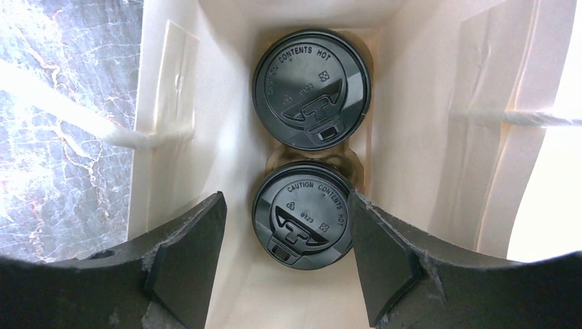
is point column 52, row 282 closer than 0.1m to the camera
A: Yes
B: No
A
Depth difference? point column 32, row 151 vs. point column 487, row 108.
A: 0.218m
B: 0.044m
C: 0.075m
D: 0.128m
D
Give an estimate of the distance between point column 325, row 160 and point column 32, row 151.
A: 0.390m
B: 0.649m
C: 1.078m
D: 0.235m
D
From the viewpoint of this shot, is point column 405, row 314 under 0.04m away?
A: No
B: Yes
A
